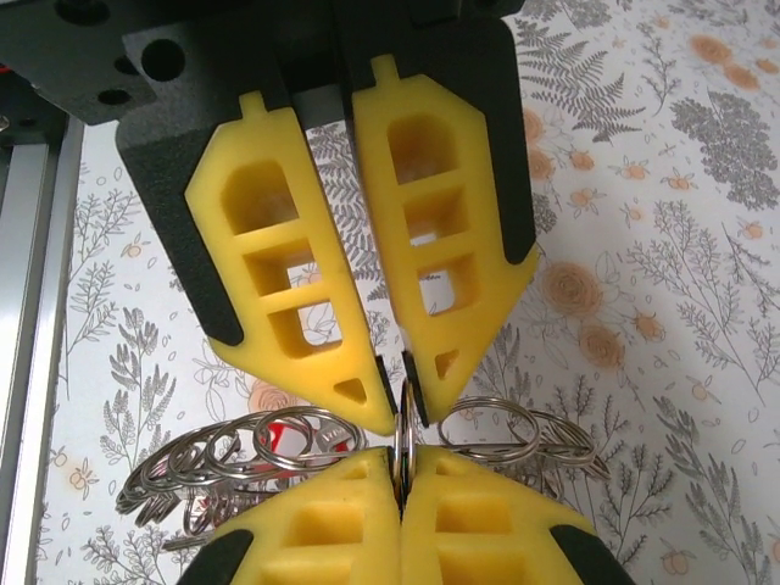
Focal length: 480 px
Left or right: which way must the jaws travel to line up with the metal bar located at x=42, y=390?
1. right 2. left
2
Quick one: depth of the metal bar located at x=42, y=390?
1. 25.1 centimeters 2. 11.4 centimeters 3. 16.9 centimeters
1
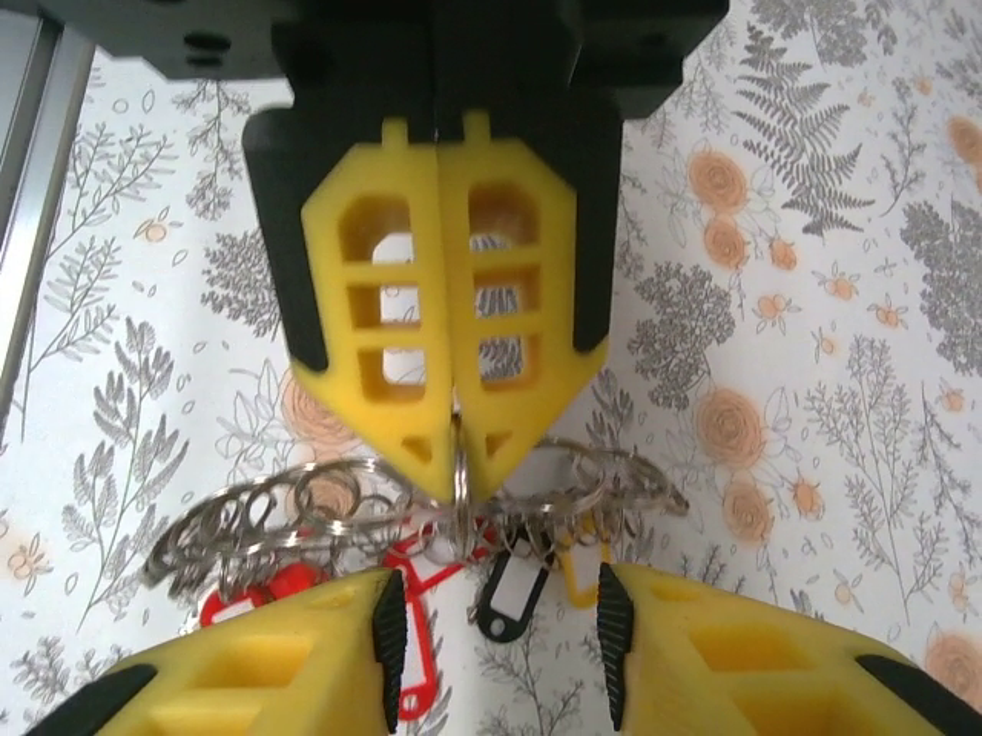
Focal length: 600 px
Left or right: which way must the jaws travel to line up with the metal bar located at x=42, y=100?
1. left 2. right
1
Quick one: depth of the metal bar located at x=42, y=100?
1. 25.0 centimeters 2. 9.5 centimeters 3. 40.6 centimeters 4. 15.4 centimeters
1
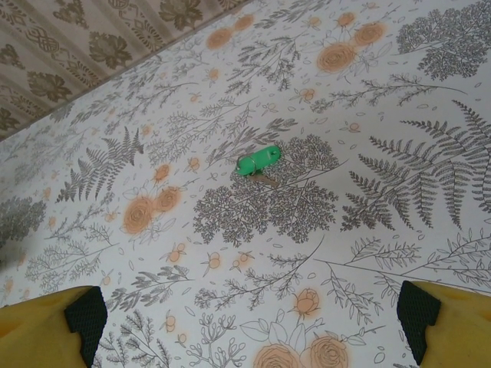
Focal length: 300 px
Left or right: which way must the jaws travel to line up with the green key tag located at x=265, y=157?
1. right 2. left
1
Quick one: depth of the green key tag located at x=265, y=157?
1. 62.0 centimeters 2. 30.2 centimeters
2
